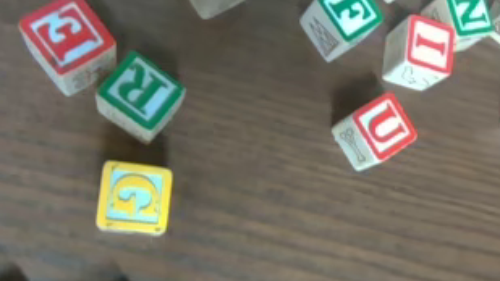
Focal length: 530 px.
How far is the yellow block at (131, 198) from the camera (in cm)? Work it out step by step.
Actual size ~ 3.0 cm
Edge pixels: (99, 194), (168, 203)
Size in the image = sqrt((168 - 99)**2 + (203 - 194)**2) = 70 px
Depth = focal length * actual size / size in the image = 530 * 3.0 / 70 = 22.7 cm
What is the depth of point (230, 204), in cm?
28.2
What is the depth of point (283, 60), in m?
0.30
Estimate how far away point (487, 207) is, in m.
0.34
